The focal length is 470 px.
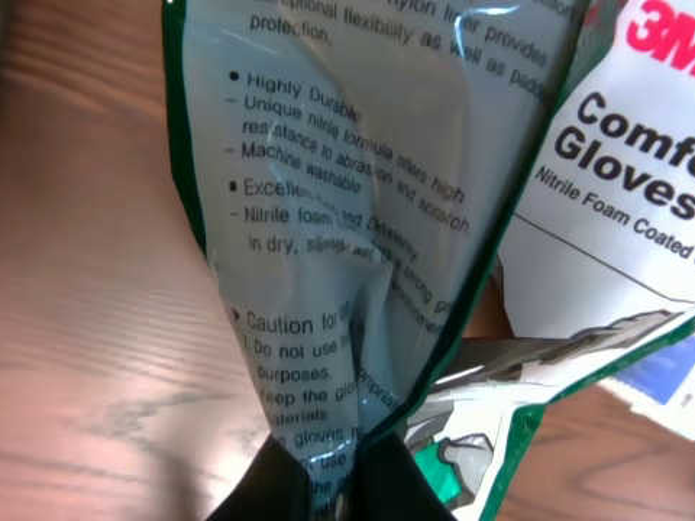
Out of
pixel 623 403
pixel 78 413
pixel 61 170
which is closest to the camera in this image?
pixel 61 170

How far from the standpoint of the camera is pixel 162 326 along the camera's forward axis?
0.335 meters

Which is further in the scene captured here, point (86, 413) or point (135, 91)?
point (86, 413)

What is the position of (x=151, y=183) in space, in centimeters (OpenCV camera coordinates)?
(-13.5, -5.3, 32.1)

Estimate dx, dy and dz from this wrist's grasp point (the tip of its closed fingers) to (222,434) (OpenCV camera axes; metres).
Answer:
(-0.093, 0.099, 0.260)

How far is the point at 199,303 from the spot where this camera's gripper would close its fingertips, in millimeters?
265

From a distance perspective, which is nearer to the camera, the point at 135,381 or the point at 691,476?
the point at 135,381

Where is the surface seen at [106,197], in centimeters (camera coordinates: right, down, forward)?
(-16.4, -4.3, 31.5)

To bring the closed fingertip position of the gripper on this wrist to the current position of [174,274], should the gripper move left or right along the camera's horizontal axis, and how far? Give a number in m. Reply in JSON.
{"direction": "left", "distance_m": 0.120}

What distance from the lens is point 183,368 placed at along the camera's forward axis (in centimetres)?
34.2

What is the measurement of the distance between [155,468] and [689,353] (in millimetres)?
415

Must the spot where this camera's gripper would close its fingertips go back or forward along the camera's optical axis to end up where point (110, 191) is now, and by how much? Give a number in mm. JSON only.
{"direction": "forward", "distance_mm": 221}

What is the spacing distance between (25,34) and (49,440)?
0.905ft

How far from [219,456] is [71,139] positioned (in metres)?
0.251

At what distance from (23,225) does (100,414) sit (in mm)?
143

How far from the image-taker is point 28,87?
0.974 ft

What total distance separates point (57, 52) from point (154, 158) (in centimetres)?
8.8

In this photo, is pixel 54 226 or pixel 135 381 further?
pixel 135 381

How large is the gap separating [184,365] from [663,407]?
0.358 m

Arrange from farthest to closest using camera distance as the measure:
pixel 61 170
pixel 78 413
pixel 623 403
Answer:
pixel 623 403 → pixel 78 413 → pixel 61 170

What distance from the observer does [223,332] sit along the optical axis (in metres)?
0.345

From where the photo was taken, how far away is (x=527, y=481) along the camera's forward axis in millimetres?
421

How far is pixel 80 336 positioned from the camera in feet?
1.061

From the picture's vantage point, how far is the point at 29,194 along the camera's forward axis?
0.305 metres

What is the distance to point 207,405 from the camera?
0.350 m

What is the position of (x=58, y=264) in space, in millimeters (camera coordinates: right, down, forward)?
(-197, 2, 314)

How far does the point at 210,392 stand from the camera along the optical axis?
0.349m
